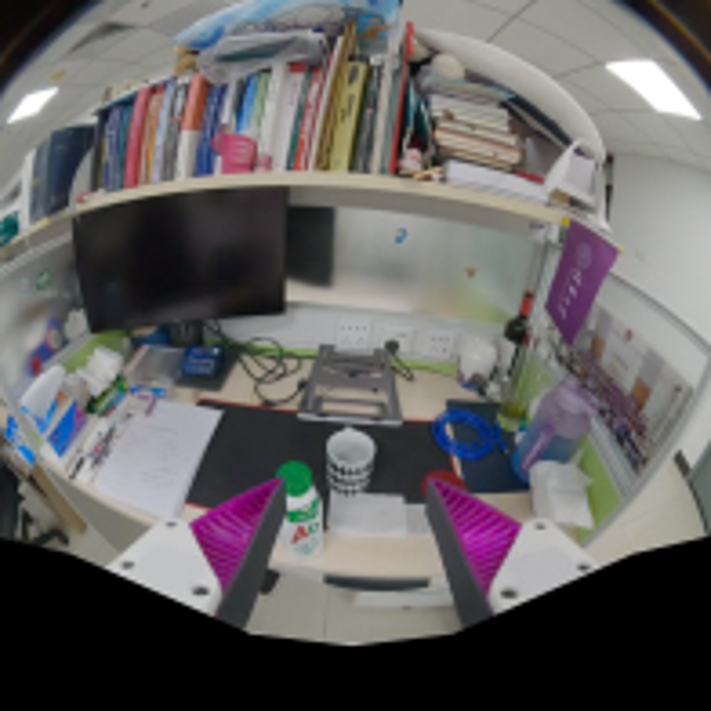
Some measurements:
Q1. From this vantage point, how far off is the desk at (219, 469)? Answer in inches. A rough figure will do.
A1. Maybe 21 in.

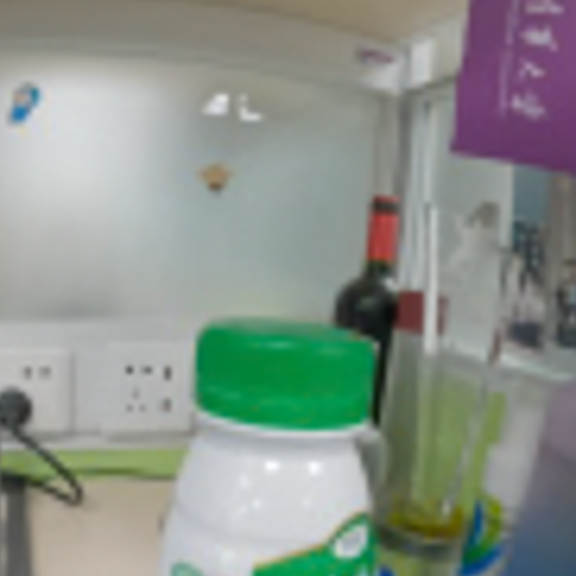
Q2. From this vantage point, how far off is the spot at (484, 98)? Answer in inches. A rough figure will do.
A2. Maybe 12 in.

